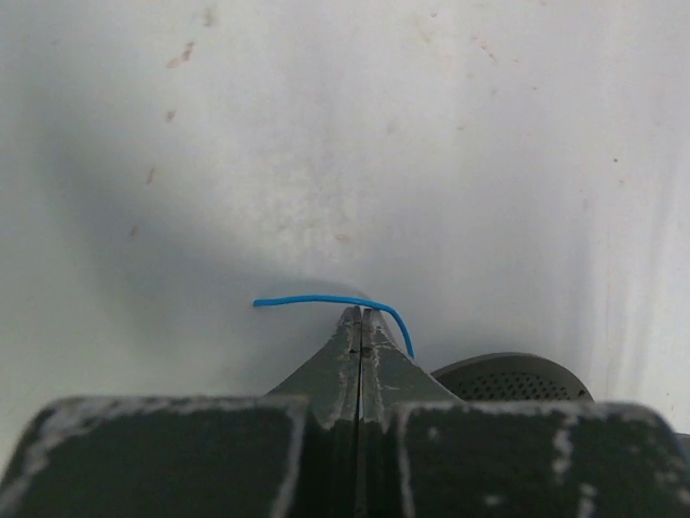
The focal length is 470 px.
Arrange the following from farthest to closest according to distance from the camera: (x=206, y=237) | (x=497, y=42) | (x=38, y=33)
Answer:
1. (x=497, y=42)
2. (x=206, y=237)
3. (x=38, y=33)

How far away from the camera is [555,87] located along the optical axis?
16.8 centimetres

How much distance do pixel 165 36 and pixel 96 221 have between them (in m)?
0.047

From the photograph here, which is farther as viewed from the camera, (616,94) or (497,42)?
(616,94)

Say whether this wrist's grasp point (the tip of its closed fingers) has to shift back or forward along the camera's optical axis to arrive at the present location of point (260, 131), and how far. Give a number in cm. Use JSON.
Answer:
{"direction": "back", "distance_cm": 2.4}

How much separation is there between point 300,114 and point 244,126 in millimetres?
16

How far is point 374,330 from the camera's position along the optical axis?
4.68 inches

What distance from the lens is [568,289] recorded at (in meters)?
0.199

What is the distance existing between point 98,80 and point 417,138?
89mm

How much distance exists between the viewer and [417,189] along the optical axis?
15.2 cm

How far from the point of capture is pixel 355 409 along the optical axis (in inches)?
2.82

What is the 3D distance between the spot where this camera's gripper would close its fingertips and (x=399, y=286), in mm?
18

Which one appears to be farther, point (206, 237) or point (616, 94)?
point (616, 94)

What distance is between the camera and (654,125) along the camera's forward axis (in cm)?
19.9

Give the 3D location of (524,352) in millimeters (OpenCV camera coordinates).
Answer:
(77, 40, 196)

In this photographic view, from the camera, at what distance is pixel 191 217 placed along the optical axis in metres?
0.123

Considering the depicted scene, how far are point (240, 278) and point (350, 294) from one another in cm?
3.6

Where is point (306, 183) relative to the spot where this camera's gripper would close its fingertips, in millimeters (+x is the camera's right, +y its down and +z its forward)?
(-17, -41, -14)

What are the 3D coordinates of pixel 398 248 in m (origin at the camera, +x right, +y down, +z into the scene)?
(0.018, -0.003, 0.154)

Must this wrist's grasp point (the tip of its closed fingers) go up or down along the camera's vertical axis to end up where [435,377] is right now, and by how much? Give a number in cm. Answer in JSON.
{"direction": "down", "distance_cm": 2.5}

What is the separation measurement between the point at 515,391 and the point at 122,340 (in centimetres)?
14.3

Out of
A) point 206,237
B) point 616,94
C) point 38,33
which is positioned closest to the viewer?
point 38,33

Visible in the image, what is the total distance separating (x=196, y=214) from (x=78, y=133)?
0.032 metres

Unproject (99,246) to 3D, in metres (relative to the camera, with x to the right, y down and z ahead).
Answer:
(-0.060, -0.003, 0.115)

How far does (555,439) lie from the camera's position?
0.104 feet

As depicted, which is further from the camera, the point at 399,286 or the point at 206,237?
the point at 399,286

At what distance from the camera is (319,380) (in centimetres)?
8.7
